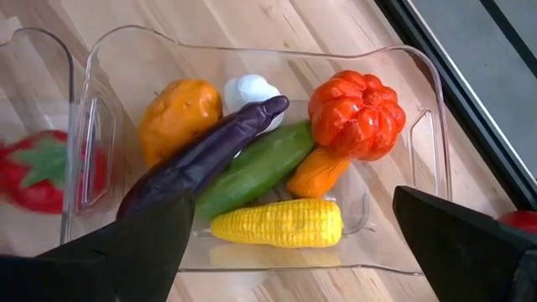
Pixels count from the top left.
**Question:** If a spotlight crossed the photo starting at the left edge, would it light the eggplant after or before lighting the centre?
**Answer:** before

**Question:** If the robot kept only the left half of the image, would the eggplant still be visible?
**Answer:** yes

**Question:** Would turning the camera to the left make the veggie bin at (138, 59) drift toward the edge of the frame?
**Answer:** no

